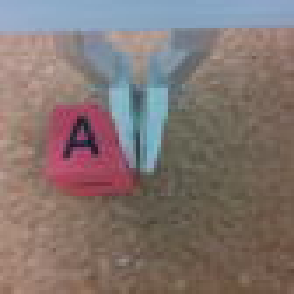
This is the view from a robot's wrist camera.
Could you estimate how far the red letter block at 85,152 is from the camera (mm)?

160 mm

